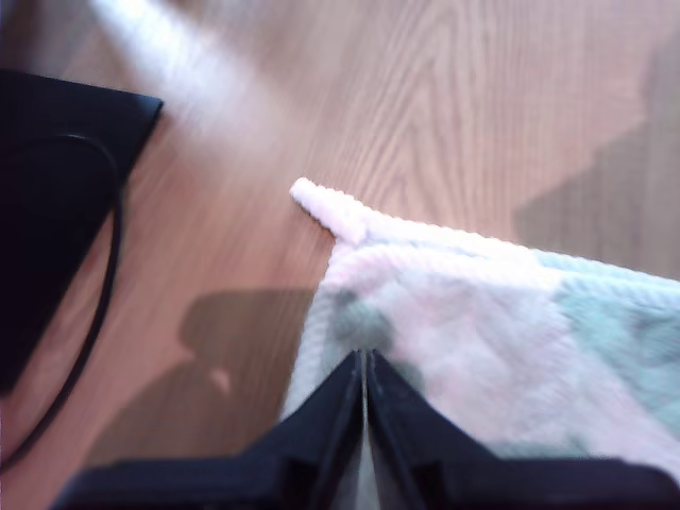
Query: Distance of the tea towel at (500, 328) from the lens? [centimetres] Leave out the unit.
Result: 20.6
Query: Which is the far one, the spot at pixel (458, 405) or the spot at pixel (201, 315)?
Result: spot at pixel (201, 315)
Query: If you measured straight from the spot at pixel (458, 304) to the tea towel at (500, 328) with a ruler, what would you get? [centimetres] Leave out the unit.
Result: 2.0
Query: How far is the spot at pixel (232, 288) from where the picture was taken? [centimetres] Leave out the unit.
Result: 23.7
Query: the camera and the spot at pixel (458, 304) less than 10 cm apart? (yes/no)
Result: no
